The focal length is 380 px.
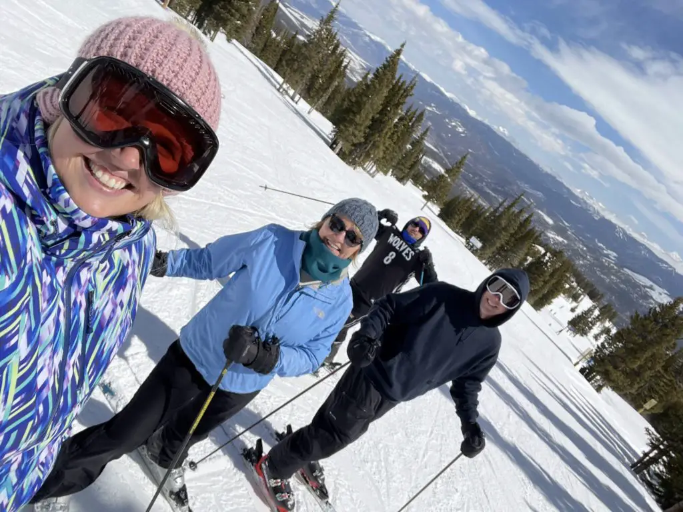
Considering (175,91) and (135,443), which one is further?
(135,443)

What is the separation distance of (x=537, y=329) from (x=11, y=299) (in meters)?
26.7

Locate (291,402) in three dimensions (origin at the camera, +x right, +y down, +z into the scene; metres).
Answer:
(-0.58, 1.71, 4.47)

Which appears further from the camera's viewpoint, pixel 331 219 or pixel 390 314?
pixel 390 314

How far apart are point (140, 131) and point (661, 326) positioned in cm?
3620

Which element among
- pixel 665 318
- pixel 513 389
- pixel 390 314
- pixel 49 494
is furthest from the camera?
pixel 665 318

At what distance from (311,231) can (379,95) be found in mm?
33628

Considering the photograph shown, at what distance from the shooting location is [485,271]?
23.8 metres

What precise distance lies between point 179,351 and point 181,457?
0.91m

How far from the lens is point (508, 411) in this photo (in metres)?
9.01

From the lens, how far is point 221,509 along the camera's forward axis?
2.98m

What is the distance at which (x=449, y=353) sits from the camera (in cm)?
312

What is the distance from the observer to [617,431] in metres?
17.3

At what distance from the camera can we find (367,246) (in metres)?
2.64

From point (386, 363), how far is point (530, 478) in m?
5.67

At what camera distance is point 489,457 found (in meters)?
6.55

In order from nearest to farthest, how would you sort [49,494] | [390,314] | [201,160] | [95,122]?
1. [95,122]
2. [201,160]
3. [49,494]
4. [390,314]

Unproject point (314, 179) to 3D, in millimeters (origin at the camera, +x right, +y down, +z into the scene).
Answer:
(-1030, -2936, 14570)

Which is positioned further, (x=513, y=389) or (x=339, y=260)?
(x=513, y=389)

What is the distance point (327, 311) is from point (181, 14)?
39207mm

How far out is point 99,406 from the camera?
296 centimetres

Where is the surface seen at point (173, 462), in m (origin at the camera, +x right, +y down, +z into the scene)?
(-0.99, 1.21, 2.24)

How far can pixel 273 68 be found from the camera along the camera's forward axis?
60125mm
